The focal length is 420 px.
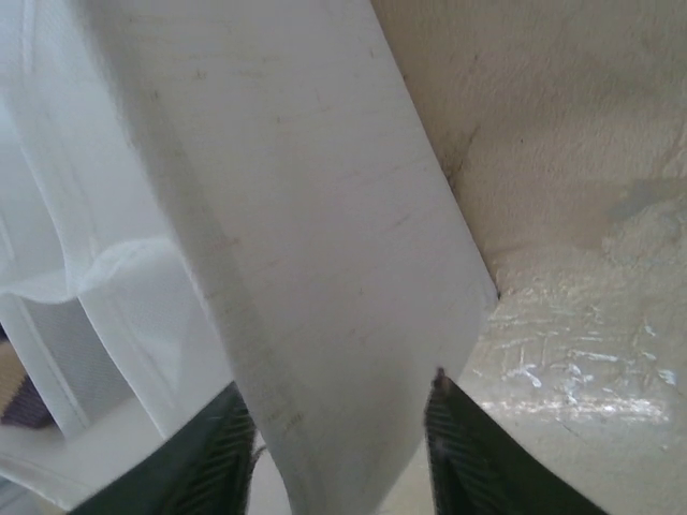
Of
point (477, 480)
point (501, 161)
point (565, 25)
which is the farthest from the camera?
point (501, 161)

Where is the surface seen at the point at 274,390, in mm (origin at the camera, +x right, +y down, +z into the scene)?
(-12, 25, 77)

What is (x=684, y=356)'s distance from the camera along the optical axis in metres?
0.13

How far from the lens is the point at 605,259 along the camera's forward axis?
13.0cm

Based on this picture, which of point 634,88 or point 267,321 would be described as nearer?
point 267,321

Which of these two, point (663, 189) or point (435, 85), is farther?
point (435, 85)

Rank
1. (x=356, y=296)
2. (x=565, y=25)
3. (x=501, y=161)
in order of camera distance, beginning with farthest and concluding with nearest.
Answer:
(x=501, y=161), (x=565, y=25), (x=356, y=296)

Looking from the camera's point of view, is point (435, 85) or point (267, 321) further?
point (435, 85)

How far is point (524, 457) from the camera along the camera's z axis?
0.07 metres

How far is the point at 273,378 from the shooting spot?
7.7 cm

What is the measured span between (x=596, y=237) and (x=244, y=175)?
0.11m

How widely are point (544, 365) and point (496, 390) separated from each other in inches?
0.89

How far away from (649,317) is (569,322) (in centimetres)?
2.2

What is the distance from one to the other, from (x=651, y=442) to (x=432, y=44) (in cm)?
15.0

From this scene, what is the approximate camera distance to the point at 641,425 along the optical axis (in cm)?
14.0

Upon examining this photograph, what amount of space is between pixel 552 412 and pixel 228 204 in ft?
0.47

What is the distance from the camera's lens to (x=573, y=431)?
0.15m

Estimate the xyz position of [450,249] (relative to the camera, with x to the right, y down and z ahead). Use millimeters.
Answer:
(35, -2, 134)

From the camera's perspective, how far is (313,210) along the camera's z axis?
0.298ft

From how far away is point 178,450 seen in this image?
0.07m

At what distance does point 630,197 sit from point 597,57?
41 millimetres

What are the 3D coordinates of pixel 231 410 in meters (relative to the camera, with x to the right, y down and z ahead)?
(-0.021, 0.029, 0.080)

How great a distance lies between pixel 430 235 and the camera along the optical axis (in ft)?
0.42
